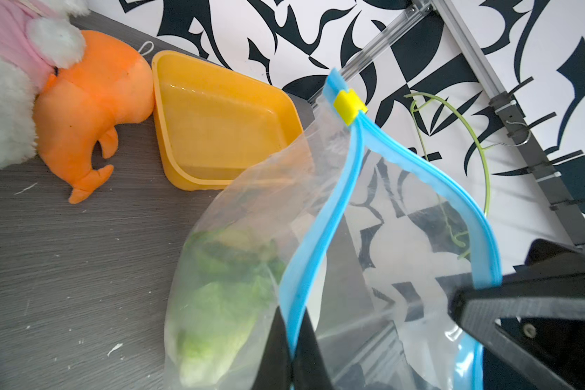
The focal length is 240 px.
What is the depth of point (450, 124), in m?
0.593
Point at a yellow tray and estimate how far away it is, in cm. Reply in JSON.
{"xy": [225, 118], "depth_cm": 54.1}
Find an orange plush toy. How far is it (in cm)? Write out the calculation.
Position in the image: (97, 95)
Edges: (51, 170), (132, 47)
Size in pixels = √((132 - 51)² + (170 - 47)²) = 147 px
Actual size ≈ 18.9 cm
Depth = focal length × actual size / size in pixels = 240 × 18.9 / 147 = 30.9 cm
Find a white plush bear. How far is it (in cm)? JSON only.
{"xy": [11, 36], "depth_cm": 25.1}
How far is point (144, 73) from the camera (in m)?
0.350
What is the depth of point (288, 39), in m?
0.620
